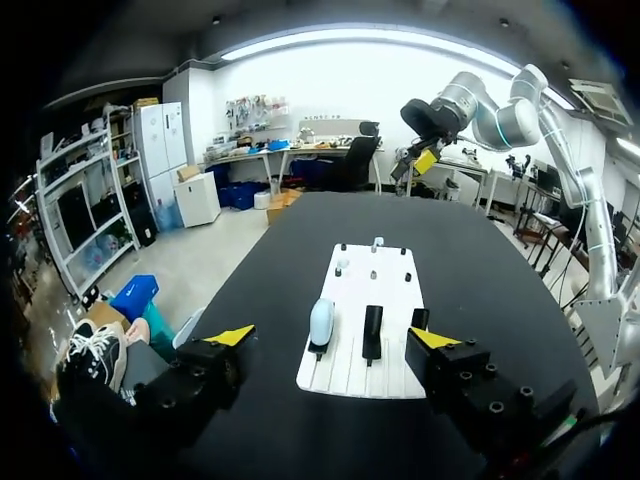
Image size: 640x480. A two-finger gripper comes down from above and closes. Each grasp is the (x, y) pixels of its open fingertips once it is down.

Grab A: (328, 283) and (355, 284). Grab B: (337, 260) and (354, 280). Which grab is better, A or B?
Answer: B

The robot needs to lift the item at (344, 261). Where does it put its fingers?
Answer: [[329, 270], [354, 271]]

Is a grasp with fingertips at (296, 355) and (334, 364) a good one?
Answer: No

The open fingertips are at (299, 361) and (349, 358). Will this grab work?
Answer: No

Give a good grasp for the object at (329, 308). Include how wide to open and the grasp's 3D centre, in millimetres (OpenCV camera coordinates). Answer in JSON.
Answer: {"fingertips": [[303, 327], [340, 333]], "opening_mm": 43, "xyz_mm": [-15, 91, 232]}

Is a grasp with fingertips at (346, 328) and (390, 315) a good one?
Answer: Yes

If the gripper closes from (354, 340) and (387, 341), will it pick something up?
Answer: Yes

